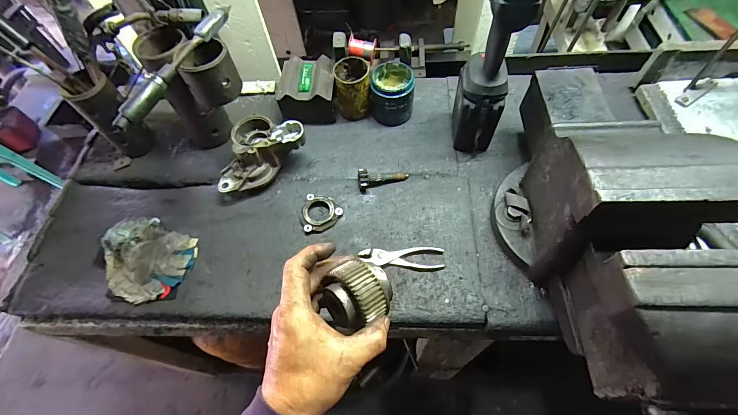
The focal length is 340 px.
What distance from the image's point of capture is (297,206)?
0.68 metres

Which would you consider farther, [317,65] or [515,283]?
[317,65]

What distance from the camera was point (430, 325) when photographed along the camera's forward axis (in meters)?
0.56

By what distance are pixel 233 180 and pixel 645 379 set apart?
26.92 inches

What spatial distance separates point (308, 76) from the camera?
0.74 meters

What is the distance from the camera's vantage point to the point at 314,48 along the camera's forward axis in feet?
4.71

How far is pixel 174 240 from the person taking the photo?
65.4 cm

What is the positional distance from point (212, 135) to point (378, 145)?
35.8cm

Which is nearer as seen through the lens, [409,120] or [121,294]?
[121,294]

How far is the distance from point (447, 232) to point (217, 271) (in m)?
0.43

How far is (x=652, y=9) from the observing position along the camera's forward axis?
3.447ft

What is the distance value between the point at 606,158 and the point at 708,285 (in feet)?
0.50

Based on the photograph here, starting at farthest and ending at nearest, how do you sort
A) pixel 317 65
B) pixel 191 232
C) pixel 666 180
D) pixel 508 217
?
1. pixel 317 65
2. pixel 191 232
3. pixel 508 217
4. pixel 666 180

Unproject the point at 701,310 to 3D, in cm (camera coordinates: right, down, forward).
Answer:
(27.8, 8.6, 28.4)

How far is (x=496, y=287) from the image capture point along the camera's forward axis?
0.57 m

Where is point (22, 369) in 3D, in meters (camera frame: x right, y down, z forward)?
(-1.322, 0.617, 1.293)

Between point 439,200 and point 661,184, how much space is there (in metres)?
0.36

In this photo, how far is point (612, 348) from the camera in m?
0.40

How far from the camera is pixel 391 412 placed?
1217mm

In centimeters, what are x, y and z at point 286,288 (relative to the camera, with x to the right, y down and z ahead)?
(-7.2, 7.1, 29.5)

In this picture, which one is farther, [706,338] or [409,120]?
[409,120]

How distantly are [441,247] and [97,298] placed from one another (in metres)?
0.63

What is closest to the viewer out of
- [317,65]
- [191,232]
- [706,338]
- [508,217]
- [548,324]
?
[706,338]
